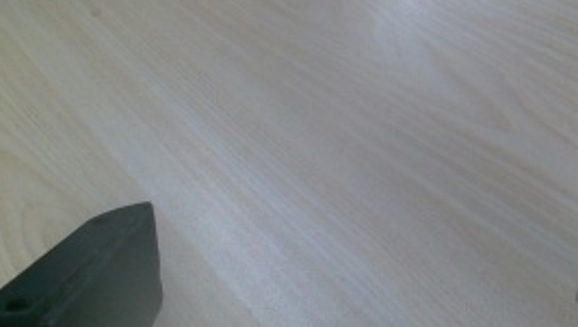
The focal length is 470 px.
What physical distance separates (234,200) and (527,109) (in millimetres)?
131

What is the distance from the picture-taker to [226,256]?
6.59 inches

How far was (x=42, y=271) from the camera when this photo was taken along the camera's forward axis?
0.233 feet

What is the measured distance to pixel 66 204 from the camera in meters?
0.189

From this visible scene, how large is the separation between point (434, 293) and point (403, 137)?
0.228 feet

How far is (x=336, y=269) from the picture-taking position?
0.160 metres

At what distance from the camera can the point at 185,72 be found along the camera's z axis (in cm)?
23.1

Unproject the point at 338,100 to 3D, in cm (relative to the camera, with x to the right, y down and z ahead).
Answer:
(2.3, -2.8, 21.1)

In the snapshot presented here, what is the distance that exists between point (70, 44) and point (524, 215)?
230 millimetres

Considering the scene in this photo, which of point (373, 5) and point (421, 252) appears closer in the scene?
point (421, 252)

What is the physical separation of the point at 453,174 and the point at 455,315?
0.189 feet

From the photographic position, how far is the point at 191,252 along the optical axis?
0.170 metres

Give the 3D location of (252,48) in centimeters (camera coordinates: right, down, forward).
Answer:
(-1.8, -5.6, 23.9)

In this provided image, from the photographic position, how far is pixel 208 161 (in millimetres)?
196

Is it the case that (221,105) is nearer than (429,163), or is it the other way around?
(429,163)

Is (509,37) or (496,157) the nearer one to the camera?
(496,157)

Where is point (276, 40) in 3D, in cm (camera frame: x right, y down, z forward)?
(-0.6, -6.2, 24.2)

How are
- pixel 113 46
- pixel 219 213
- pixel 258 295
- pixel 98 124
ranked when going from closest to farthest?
pixel 258 295 < pixel 219 213 < pixel 98 124 < pixel 113 46

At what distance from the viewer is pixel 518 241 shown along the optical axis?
160 mm

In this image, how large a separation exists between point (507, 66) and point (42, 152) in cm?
21.1

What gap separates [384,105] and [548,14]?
11.1 centimetres

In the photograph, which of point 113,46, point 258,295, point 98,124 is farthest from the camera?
point 113,46

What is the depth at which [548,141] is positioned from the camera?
0.612ft
